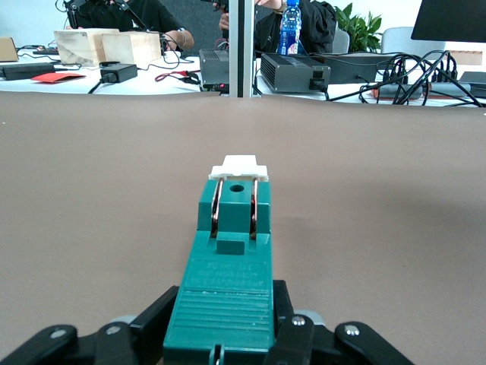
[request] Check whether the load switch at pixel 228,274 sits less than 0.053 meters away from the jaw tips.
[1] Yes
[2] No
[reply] 1
